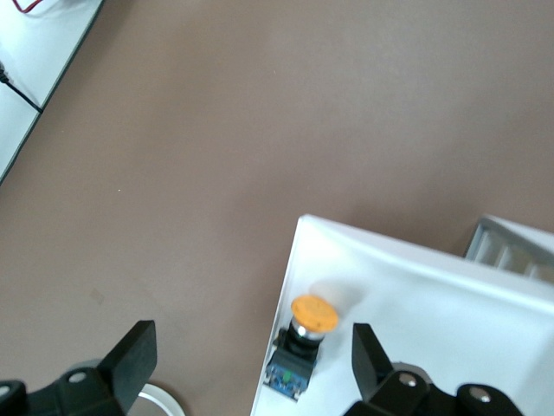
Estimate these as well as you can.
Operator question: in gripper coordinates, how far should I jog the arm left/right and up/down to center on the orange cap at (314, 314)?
right by 39 millimeters, down by 33 millimeters
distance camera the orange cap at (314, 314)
roughly 261 millimeters
